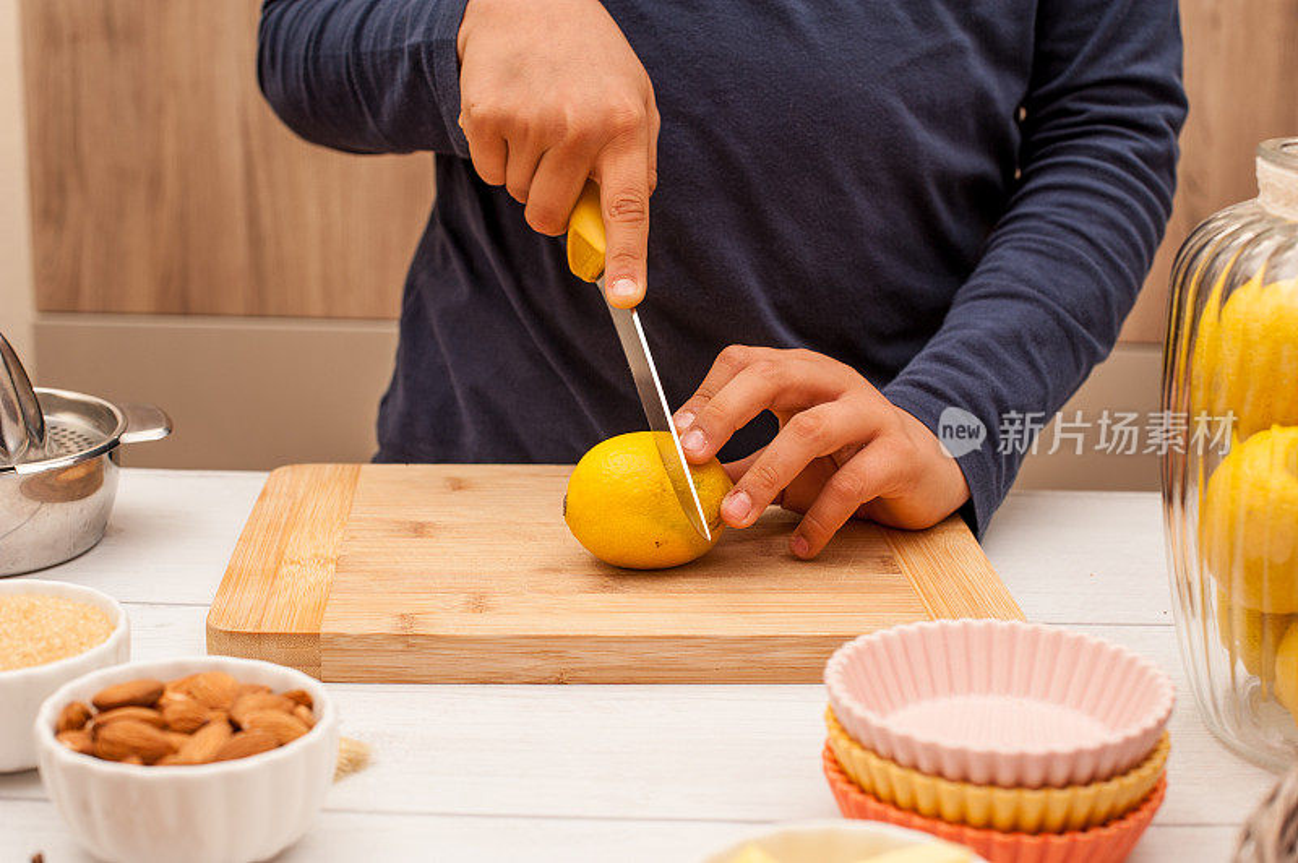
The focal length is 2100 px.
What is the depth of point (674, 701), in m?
0.869
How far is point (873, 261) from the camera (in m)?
1.178
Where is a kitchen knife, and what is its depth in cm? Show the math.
Position in the image: (633, 351)
Edges: (581, 192), (708, 539)
Size in pixels = sqrt((708 - 581)**2 + (539 - 192)**2) = 370 px
Actual size ~ 17.1 cm
Distance = focal length * actual size / size in pixels = 2100 * 17.1 / 370 = 97.1 cm
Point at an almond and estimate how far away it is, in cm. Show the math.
Position in the image: (132, 742)
Edges: (94, 740), (171, 743)
Size in pixels = sqrt((171 - 94)**2 + (743 - 740)**2) = 77 px
Actual size ~ 2.6 cm
Distance = focal length * actual size / size in pixels = 2100 * 2.6 / 77 = 70.9 cm
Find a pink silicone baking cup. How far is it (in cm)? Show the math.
Position in the image: (1000, 701)
Edges: (825, 682), (1169, 714)
Size in pixels = sqrt((1169 - 825)**2 + (714 - 682)**2) = 345 px
Actual size ~ 12.8 cm
Distance = focal length * actual size / size in pixels = 2100 * 12.8 / 345 = 77.9 cm
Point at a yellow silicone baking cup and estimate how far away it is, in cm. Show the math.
Position in the image: (997, 797)
Edges: (847, 774), (1139, 803)
Size in pixels = sqrt((1139 - 847)**2 + (803 - 774)**2) = 293 px
Actual size ~ 9.9 cm
Distance = focal length * actual size / size in pixels = 2100 * 9.9 / 293 = 71.0 cm
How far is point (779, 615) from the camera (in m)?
0.917
